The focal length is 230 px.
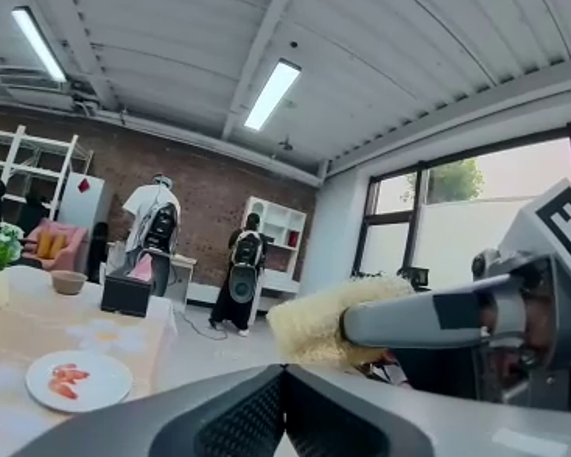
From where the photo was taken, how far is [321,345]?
0.133m

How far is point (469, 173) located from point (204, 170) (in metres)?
3.664

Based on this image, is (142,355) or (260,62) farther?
(260,62)

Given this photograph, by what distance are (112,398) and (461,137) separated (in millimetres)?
2943

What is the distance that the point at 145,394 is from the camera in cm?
26.4

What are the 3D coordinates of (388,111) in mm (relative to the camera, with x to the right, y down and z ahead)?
(1154, -1353, 2433)

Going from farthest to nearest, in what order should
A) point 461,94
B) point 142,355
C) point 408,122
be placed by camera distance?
1. point 408,122
2. point 461,94
3. point 142,355

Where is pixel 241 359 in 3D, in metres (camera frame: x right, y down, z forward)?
(-0.419, 1.249, 2.003)

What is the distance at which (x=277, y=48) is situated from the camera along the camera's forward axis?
6.364 feet

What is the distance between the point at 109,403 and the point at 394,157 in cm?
328.2

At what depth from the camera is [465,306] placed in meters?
0.098

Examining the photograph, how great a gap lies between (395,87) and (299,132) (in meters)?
1.588

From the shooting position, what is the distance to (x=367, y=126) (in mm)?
2835

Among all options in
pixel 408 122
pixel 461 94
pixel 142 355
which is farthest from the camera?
pixel 408 122

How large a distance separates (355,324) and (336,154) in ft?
13.014

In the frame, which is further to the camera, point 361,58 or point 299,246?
point 299,246

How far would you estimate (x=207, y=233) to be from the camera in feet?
12.074

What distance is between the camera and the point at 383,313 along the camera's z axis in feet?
0.387

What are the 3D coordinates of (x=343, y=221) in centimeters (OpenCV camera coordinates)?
(86.4, -11.3, 347.6)

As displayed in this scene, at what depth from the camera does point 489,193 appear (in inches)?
75.28

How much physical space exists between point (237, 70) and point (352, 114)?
141.0cm

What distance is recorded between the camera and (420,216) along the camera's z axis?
257.7cm
